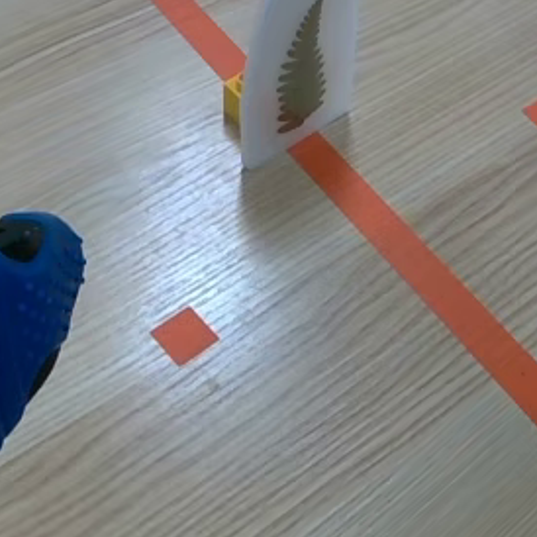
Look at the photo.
- Quick check: width of the small orange-red tape square at (183,336)? Answer in inches.
- 0.7 inches
- Estimate depth: the fern card at (300,53). Answer in inches.
- 12.2 inches
- Say how far the small orange-red tape square at (183,336) is from the fern card at (300,53). Answer in inches.
- 4.8 inches
- please estimate depth for the small orange-red tape square at (183,336)
Answer in inches.
- 12.2 inches
